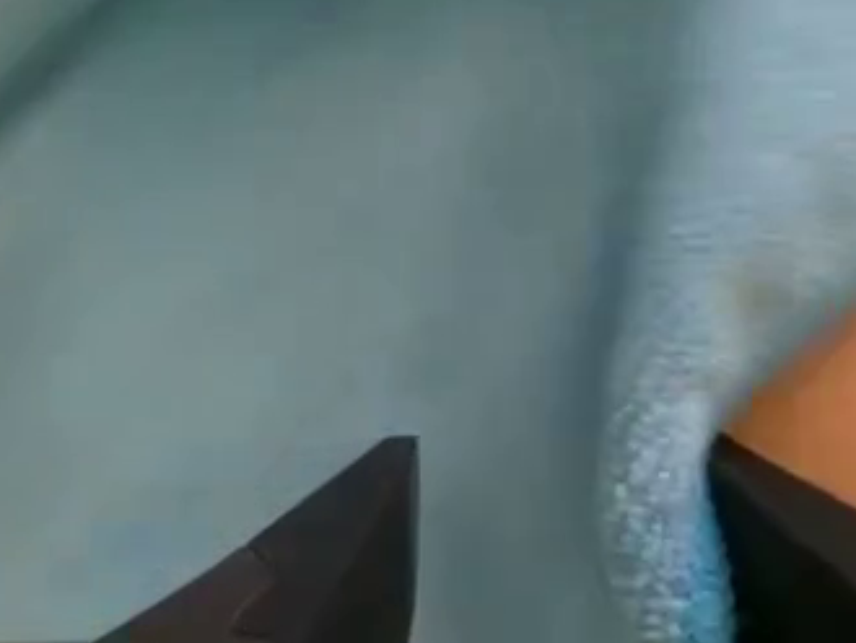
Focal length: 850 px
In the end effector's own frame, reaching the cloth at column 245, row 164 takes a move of 5.0 cm to the left, 3.1 cm up and 5.2 cm forward.
